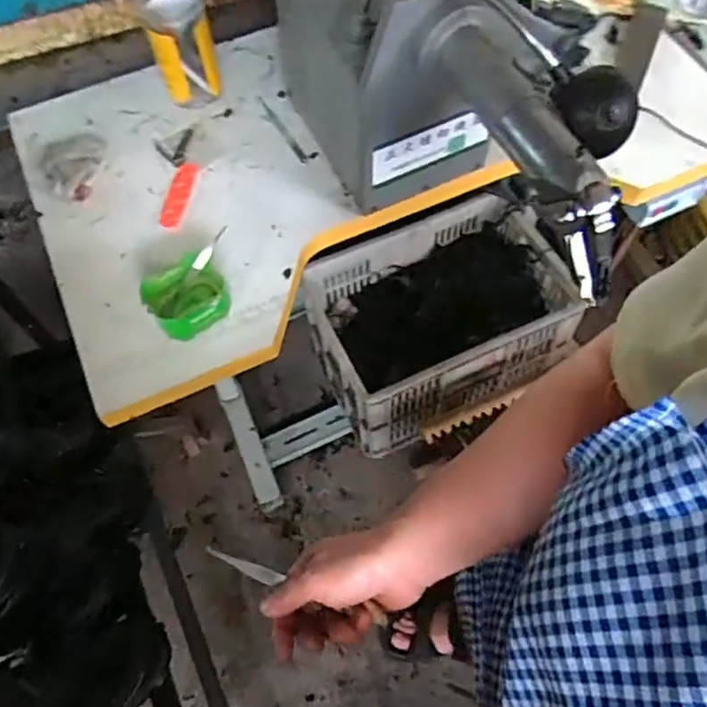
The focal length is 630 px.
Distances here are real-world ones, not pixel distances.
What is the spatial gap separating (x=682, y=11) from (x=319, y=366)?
1070mm

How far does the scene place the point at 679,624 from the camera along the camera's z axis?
22.8cm

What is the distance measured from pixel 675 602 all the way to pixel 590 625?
0.139ft

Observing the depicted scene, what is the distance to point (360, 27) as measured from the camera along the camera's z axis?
0.709 meters

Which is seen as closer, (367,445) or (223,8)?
(223,8)

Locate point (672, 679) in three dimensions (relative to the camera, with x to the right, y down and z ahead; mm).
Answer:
(110, 113, 226)

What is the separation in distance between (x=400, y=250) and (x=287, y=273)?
691mm

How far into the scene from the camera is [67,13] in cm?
108.6

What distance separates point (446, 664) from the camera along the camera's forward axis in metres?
1.366

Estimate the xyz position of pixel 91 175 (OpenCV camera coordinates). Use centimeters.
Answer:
(-37.8, -25.6, 90.1)

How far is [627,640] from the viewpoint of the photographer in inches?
9.75

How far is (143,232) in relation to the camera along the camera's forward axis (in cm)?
88.1

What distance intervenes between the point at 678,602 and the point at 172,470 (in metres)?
1.435

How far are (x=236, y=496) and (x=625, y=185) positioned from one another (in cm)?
106.9

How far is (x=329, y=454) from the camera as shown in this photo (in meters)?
1.567

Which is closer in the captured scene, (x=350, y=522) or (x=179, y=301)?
(x=179, y=301)

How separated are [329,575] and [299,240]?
521 mm

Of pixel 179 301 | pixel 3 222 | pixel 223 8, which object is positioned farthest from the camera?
pixel 3 222

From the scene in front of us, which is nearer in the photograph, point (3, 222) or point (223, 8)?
point (223, 8)

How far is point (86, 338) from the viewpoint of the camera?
0.799 metres

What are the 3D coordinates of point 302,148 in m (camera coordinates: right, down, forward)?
(-0.077, -0.309, 0.945)

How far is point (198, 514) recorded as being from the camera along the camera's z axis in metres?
1.491

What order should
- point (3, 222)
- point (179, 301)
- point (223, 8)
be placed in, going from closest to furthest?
point (179, 301), point (223, 8), point (3, 222)
